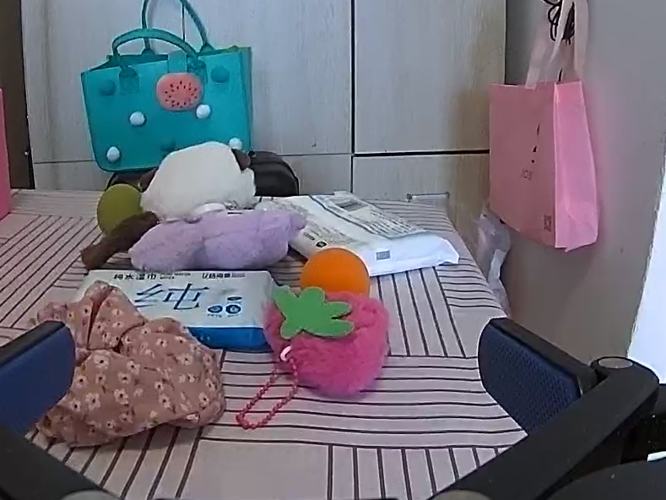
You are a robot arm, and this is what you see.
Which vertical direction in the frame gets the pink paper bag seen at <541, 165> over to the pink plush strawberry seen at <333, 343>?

down

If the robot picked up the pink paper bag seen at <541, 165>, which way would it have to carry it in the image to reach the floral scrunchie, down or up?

down

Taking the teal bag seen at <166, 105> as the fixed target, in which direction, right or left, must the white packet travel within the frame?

left

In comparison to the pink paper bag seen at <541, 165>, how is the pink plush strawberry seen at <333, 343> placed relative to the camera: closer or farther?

closer

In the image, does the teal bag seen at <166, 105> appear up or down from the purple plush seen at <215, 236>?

up

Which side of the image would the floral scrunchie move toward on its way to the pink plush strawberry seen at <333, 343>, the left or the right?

right

